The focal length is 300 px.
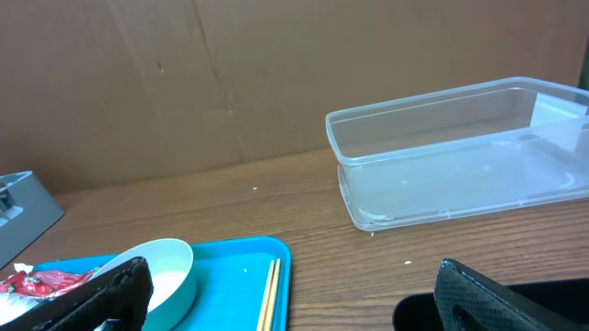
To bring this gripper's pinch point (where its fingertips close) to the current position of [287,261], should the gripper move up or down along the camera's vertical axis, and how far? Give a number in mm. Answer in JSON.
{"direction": "down", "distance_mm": 74}

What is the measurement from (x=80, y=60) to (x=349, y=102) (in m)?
0.522

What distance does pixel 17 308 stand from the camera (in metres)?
0.345

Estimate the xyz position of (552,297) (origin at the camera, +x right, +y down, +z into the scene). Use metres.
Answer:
(0.195, 0.099, 0.221)

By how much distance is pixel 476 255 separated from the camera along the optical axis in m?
0.309

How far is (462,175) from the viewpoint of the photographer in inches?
13.32

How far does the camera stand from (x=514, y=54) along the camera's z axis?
0.533m

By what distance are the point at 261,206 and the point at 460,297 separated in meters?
0.413

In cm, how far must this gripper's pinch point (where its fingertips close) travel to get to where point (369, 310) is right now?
22.3

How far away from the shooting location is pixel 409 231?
1.185ft

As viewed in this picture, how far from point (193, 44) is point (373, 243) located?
0.458m

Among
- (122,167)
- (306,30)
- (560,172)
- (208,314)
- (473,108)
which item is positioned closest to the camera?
(208,314)

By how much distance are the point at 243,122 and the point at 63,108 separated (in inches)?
14.73

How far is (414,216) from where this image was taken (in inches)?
14.48

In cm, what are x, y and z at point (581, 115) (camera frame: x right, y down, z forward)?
(35.2, -6.0, 36.0)

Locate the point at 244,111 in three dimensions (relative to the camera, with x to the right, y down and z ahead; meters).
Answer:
(-0.095, -0.106, 0.600)

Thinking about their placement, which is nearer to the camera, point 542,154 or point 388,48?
point 542,154

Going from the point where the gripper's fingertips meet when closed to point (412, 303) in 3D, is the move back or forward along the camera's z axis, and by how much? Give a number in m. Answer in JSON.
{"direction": "forward", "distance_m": 0.134}

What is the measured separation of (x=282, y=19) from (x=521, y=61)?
1.443ft

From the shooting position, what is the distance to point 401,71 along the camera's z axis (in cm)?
55.3

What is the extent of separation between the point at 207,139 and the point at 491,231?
1.701ft

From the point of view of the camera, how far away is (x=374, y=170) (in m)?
0.331

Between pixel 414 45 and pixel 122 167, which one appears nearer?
pixel 414 45

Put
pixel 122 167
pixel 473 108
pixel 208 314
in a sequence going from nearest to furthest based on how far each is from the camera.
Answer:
pixel 208 314 → pixel 473 108 → pixel 122 167

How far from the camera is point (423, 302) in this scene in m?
0.229

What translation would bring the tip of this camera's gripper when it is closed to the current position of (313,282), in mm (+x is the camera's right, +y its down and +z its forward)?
(23, 93, 226)

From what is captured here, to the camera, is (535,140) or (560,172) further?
(560,172)
